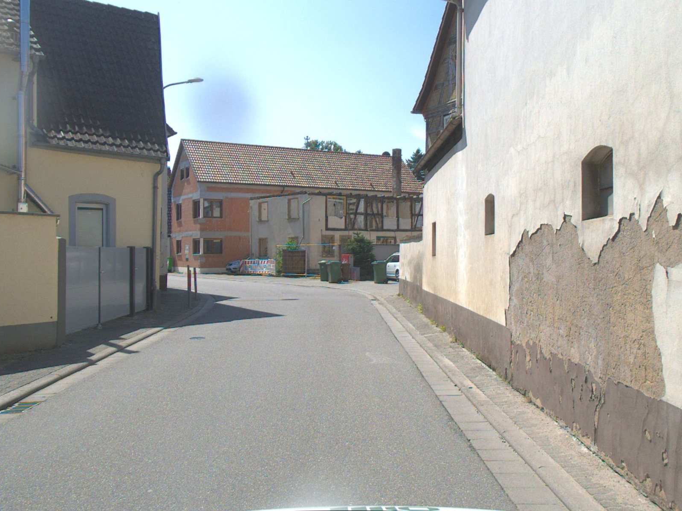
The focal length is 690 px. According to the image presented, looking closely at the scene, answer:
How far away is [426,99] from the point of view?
24.7 m

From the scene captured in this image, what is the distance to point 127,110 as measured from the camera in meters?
18.8

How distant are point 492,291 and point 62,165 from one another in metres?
12.1

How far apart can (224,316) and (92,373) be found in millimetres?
7588

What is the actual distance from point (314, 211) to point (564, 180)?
40.1m

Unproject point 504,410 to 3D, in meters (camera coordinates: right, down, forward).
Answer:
(1.87, 1.69, 7.86)

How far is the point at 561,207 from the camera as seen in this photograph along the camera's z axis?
234 inches

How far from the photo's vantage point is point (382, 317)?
16275mm

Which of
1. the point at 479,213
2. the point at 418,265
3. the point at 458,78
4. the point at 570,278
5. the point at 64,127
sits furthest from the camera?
the point at 418,265

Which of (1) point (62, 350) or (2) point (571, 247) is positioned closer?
(2) point (571, 247)

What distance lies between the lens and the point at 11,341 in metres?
10.8

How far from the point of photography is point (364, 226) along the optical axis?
48.2 metres

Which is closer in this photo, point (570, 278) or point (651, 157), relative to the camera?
point (651, 157)

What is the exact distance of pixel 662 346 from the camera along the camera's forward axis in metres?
4.02

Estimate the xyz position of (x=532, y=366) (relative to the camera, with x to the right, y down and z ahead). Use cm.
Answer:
(193, 106, 693)

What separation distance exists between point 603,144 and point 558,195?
1064 millimetres

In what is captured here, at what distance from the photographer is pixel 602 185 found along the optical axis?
5.24m

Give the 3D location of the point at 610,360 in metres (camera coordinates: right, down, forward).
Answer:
(1.89, 0.70, 4.82)

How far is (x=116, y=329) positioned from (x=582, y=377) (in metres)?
10.8

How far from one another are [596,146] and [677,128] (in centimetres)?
130

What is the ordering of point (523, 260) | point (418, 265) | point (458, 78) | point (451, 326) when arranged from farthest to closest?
point (418, 265)
point (451, 326)
point (458, 78)
point (523, 260)

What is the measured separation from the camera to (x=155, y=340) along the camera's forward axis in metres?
12.6
